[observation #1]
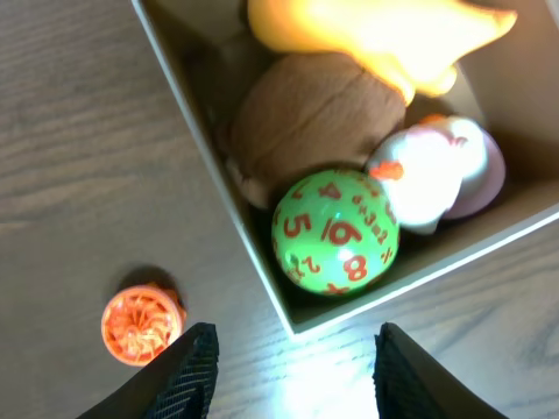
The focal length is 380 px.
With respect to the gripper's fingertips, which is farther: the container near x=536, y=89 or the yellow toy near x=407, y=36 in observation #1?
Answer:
The container.
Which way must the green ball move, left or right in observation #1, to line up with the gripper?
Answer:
Left.
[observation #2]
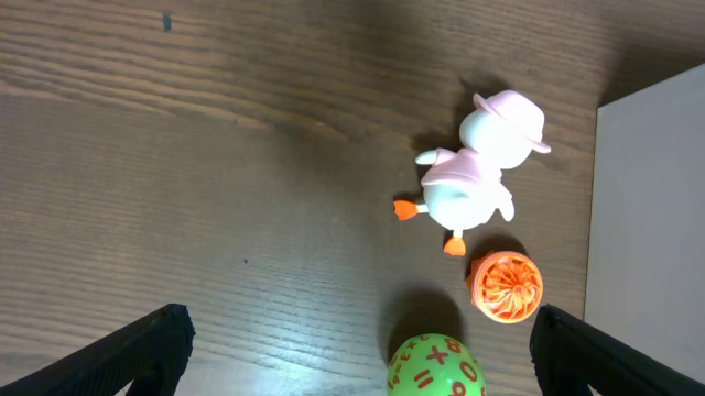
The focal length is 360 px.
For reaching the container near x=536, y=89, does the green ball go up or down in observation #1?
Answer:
Up.
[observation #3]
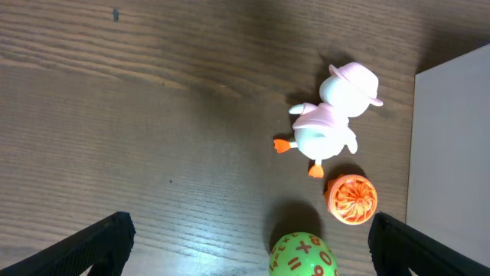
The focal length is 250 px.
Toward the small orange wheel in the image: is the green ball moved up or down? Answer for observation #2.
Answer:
Up.
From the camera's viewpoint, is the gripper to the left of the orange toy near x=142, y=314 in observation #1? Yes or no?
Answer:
No.
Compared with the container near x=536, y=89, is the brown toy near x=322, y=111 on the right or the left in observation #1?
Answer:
Left.
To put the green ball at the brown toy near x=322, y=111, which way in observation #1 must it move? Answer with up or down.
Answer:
Up.
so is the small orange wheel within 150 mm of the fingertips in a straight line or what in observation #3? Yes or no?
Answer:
No.
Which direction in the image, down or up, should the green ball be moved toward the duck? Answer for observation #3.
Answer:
Up.
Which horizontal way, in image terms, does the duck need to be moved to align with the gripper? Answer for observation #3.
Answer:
Left.
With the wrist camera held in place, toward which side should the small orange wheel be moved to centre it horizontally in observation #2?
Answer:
Left.
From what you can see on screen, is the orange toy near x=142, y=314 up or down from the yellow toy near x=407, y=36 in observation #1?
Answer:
Down.
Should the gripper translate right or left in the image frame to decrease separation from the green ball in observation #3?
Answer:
Right.
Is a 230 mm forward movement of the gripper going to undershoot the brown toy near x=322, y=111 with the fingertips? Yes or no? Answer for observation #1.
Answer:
No.
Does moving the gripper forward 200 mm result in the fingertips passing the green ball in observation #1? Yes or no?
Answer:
Yes.
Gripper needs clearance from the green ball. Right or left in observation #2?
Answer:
Left.
